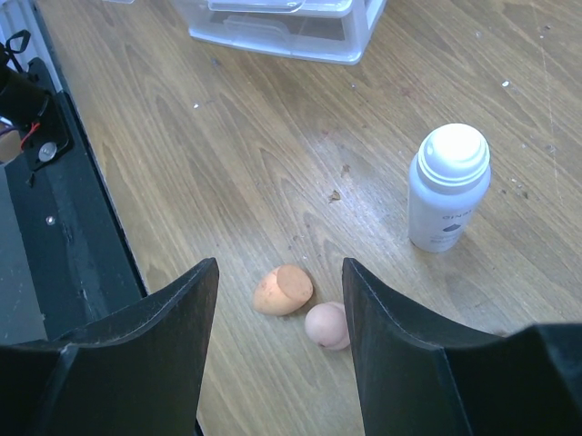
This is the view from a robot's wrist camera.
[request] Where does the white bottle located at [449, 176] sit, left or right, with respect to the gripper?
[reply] To grasp the white bottle located at [449, 176], the jaws have to slide right.
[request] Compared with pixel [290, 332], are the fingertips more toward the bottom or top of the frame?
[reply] The fingertips are nearer the top of the frame than pixel [290, 332].
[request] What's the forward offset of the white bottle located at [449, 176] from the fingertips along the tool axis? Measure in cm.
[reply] In the pointing direction, the distance still to close between the jaws and the white bottle located at [449, 176] is 4.6 centimeters.
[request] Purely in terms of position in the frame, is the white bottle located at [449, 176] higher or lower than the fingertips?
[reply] The white bottle located at [449, 176] is higher in the frame.
